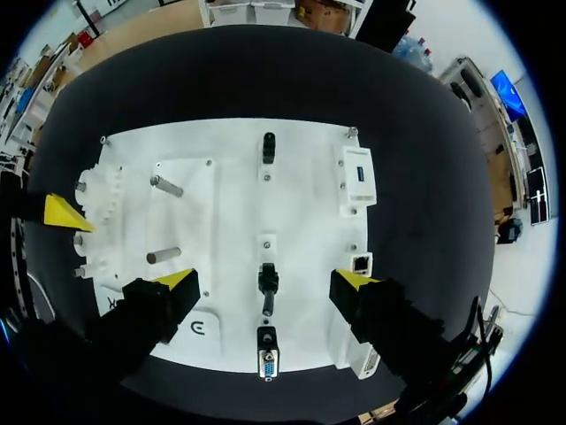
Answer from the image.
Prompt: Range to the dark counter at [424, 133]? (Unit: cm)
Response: approx. 17.9 centimeters

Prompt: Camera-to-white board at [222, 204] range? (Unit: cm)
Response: approx. 14.6 centimeters

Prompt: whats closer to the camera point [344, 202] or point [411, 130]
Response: point [344, 202]

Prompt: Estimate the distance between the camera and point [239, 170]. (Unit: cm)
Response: approx. 15.1 centimeters

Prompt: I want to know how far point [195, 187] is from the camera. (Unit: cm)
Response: approx. 14.5 centimeters

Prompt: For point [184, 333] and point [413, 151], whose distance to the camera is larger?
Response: point [413, 151]

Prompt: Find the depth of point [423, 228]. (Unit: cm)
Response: approx. 16.2 centimeters

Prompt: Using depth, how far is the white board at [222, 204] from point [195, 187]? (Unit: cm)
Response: approx. 2.7 centimeters

